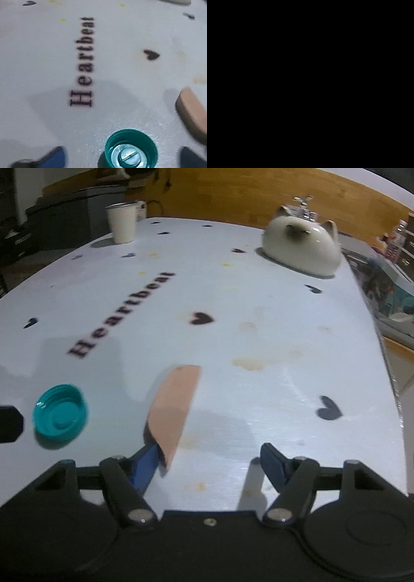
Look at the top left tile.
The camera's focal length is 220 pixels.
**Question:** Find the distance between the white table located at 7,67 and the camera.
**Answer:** 11.0 inches

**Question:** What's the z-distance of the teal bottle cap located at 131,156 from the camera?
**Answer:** 7.5 inches

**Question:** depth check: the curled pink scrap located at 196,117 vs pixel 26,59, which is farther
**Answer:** pixel 26,59

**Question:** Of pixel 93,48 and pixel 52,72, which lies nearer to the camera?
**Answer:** pixel 52,72

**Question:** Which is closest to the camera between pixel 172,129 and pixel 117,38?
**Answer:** pixel 172,129

